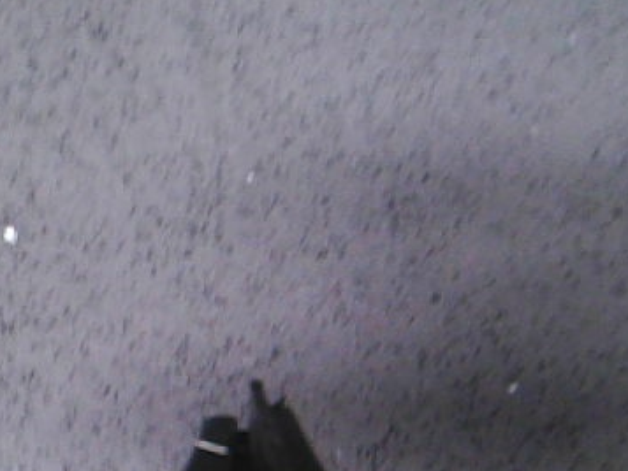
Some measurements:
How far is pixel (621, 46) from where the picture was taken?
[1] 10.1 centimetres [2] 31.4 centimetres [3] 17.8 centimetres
2
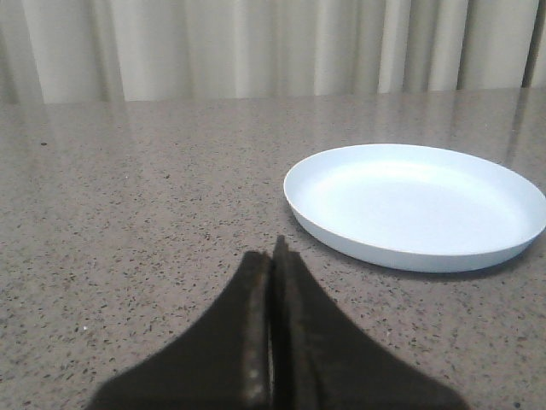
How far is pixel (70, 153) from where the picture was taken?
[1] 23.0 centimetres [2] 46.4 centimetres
2
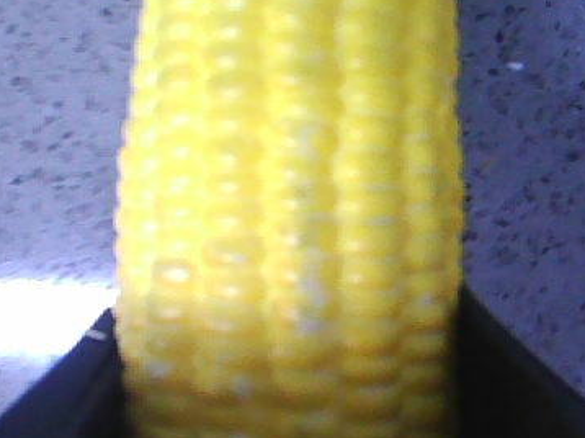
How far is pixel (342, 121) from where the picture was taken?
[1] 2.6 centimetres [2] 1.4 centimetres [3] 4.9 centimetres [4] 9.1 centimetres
4
